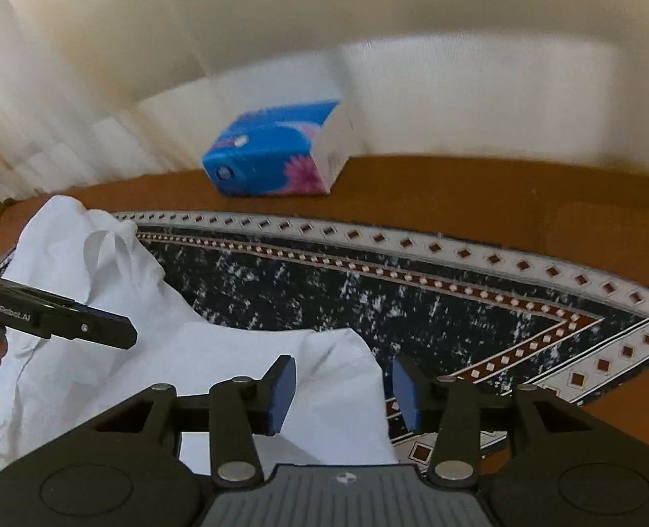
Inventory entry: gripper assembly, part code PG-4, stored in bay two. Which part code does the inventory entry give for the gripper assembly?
Part code PG-4
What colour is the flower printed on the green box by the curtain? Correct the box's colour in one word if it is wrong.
Blue
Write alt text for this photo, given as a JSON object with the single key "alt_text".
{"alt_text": "A black gripper over a crumpled white cloth on a dark patterned rug, with a blue box near a pale curtain."}
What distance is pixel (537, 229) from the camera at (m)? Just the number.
0.256
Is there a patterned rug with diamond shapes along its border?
Yes, the dark rug has a pale border with a row of diamond shapes.
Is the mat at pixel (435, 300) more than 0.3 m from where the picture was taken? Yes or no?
No.
